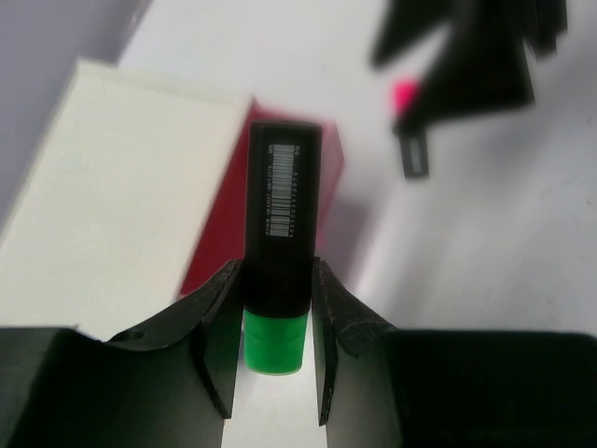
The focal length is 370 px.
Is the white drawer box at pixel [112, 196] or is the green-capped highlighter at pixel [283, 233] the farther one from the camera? the white drawer box
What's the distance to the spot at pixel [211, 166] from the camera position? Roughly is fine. roughly 259 mm
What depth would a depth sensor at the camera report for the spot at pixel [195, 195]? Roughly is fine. roughly 258 mm
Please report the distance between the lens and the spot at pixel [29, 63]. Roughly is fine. roughly 446 mm
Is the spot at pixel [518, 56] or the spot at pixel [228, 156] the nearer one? the spot at pixel [518, 56]
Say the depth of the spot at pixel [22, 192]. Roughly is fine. roughly 295 mm
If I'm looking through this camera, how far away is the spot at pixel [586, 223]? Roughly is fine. roughly 334 mm
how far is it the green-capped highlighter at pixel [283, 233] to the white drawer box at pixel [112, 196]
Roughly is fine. roughly 198 mm
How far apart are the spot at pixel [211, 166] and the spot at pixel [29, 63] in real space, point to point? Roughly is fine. roughly 362 mm
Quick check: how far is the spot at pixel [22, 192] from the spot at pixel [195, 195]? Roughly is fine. roughly 156 mm
